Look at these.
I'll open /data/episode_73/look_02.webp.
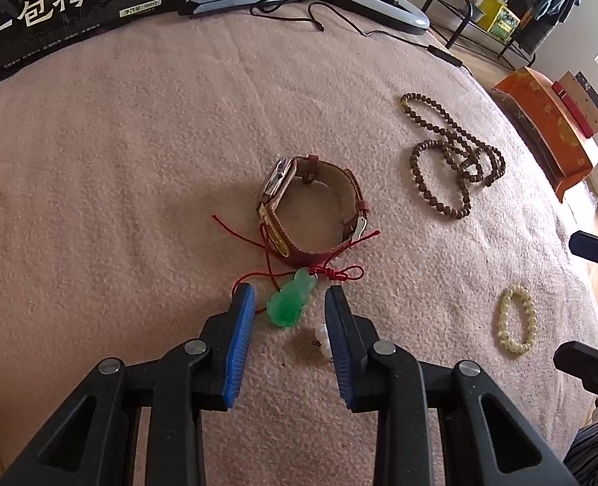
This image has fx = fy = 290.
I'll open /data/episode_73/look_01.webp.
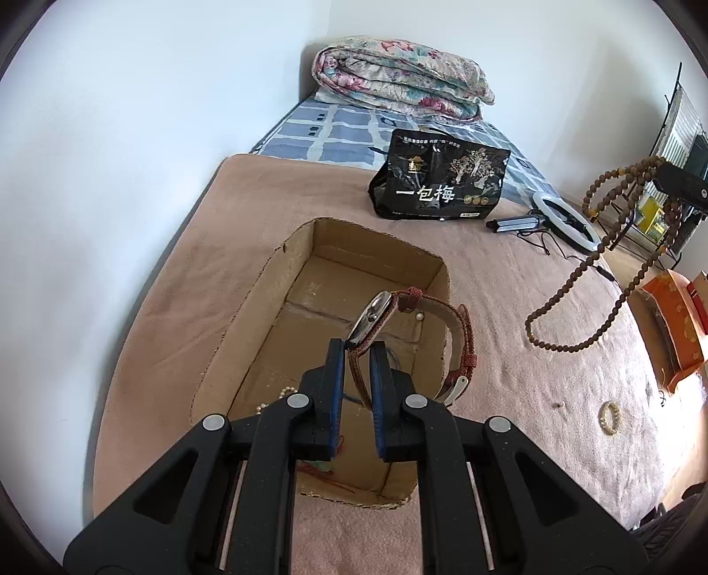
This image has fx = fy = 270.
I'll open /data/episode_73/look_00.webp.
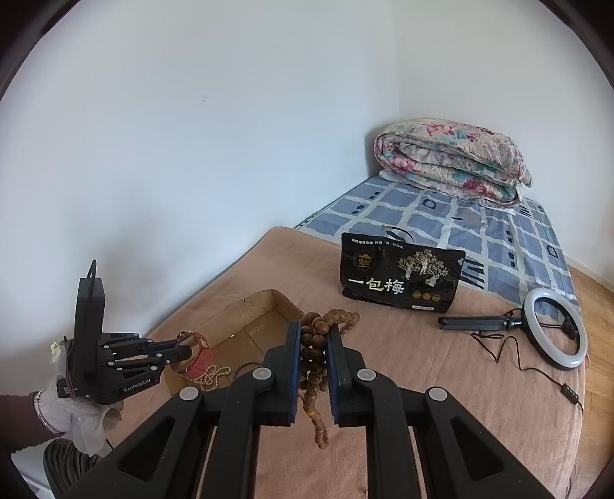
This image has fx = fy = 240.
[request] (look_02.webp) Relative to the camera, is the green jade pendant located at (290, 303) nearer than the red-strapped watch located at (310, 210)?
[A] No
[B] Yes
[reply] B
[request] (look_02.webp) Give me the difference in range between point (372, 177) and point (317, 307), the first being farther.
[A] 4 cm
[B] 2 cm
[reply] A
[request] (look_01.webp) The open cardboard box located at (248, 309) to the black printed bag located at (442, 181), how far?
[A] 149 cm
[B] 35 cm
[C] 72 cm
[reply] B
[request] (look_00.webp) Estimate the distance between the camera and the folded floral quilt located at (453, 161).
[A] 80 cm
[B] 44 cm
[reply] A
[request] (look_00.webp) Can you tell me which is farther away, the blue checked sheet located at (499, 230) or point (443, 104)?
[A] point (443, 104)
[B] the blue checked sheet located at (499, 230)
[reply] A
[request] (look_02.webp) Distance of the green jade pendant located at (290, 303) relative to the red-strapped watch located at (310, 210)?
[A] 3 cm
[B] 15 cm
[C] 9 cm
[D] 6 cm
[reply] D
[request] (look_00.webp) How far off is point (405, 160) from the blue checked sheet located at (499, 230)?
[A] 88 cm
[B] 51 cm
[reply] B
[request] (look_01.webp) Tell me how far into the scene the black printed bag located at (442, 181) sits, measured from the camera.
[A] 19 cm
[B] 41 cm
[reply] B
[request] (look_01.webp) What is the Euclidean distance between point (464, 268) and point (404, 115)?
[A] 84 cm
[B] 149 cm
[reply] A
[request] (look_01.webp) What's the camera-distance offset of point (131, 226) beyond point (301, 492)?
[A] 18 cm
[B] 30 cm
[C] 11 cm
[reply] C
